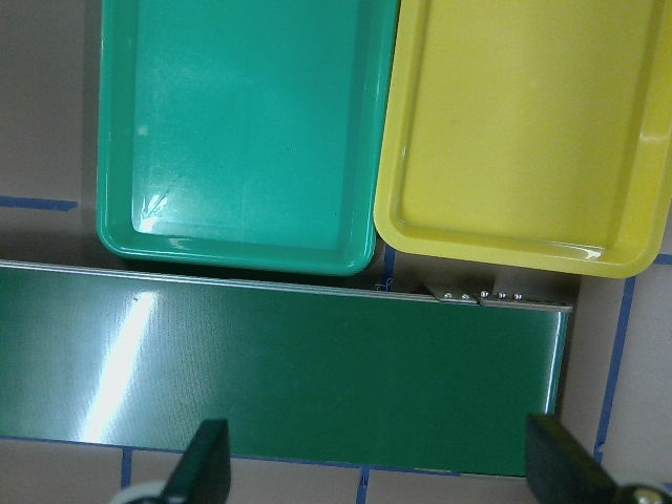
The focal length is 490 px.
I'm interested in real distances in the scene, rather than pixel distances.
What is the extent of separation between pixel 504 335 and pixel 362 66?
26.9 centimetres

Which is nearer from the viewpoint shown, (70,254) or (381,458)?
(381,458)

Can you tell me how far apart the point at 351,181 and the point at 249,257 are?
0.119 meters

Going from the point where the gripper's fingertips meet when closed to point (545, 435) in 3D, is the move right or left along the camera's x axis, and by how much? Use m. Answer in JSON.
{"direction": "right", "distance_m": 0.044}

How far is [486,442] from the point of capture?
42.3 centimetres

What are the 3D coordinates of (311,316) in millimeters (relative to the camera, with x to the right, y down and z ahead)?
(-22, 54, 407)

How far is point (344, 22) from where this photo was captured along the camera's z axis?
1.444ft

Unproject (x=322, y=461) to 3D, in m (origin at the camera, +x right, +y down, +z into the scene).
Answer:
(-0.013, 0.182, 0.424)

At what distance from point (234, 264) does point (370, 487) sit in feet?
0.897

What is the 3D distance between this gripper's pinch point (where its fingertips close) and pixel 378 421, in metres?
0.275

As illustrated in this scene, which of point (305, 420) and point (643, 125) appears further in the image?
point (643, 125)

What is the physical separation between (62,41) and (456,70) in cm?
36.0

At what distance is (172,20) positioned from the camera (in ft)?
1.440

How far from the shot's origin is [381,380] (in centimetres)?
41.5

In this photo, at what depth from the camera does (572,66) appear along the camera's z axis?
446mm

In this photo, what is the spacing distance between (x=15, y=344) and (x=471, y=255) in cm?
40.4

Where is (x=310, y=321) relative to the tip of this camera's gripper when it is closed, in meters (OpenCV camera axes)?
(-0.035, 0.001, 0.248)

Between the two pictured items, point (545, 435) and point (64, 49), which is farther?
point (64, 49)

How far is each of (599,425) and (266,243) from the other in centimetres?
38.5

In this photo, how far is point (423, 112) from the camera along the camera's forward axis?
1.481 ft

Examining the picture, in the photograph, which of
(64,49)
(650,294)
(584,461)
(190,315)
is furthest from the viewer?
(650,294)

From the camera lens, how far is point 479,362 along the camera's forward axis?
0.413 metres

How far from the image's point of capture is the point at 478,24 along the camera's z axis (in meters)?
0.440

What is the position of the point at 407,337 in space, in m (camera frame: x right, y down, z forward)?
(0.059, 0.072, 0.410)

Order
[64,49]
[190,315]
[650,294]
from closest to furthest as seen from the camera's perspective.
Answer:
[190,315]
[64,49]
[650,294]

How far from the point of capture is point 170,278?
15.93 inches

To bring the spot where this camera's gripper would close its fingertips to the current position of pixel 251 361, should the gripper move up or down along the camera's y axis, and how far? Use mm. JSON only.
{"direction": "down", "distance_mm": 35}
